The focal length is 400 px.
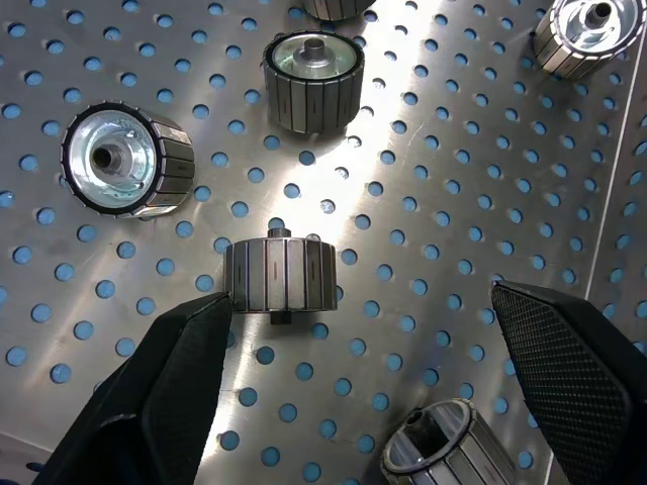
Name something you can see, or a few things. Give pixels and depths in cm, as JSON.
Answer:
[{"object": "roller", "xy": [279, 275], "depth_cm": 12.3}]

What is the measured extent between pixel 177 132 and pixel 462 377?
0.461ft

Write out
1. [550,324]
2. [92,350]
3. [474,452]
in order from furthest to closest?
[92,350] → [474,452] → [550,324]

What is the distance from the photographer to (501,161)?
0.169 meters

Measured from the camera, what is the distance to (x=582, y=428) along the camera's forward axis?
6.9 centimetres

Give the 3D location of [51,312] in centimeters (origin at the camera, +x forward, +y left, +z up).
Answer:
(13.6, 9.4, -2.3)

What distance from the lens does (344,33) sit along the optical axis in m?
0.172

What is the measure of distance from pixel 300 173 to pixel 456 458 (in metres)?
0.110

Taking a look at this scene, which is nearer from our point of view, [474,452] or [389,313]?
[474,452]

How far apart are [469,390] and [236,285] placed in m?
0.096

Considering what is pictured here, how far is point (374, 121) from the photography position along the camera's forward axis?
0.165m

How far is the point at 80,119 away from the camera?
0.132 m

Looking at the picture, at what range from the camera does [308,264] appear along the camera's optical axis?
0.414 ft

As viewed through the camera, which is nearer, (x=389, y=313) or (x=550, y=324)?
(x=550, y=324)

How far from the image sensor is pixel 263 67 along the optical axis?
16.3cm

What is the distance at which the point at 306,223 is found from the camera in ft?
0.505

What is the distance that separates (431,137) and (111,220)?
0.130 metres

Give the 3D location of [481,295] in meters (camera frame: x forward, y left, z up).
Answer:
(0.158, -0.062, -0.020)
